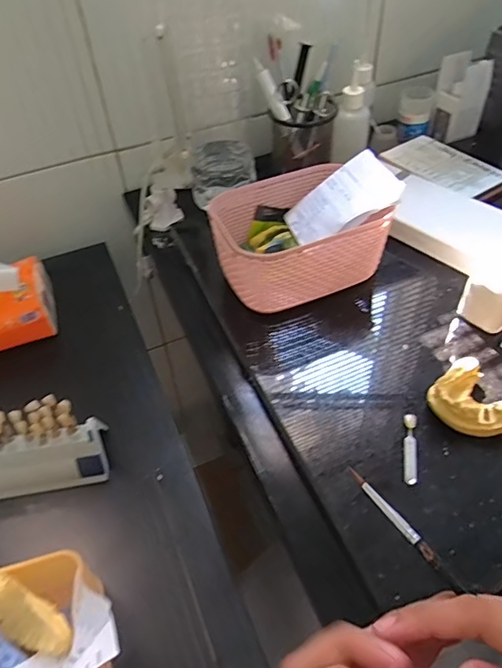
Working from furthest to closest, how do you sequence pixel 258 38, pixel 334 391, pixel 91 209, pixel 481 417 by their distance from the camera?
pixel 91 209 > pixel 258 38 > pixel 334 391 > pixel 481 417

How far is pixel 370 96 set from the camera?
0.69m

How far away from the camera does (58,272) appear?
643mm

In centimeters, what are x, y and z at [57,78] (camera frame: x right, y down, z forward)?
(-23.5, -31.1, 57.8)

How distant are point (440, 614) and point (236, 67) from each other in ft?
1.82

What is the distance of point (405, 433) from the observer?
0.40 metres

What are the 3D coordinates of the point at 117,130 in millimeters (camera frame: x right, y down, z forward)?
(-178, -272, 640)

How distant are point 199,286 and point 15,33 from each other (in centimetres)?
36.4

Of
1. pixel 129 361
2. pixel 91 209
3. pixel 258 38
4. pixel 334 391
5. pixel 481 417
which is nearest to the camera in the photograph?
pixel 481 417

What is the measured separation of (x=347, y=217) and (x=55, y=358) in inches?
14.35

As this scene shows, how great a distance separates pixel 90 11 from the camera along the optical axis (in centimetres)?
54.3

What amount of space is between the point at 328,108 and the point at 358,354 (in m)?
0.34

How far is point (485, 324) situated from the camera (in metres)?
0.47

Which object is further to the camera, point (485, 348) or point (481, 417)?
point (485, 348)

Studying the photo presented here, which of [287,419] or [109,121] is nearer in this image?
[287,419]

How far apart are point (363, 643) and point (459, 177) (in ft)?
1.90

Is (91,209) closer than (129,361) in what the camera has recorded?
No

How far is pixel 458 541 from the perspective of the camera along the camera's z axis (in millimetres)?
348

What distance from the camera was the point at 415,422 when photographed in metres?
0.40

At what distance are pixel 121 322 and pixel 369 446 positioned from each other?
0.34 metres

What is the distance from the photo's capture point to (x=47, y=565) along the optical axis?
35.3 centimetres

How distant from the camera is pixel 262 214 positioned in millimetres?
537

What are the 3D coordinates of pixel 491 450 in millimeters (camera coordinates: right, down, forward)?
(186, 90, 391)
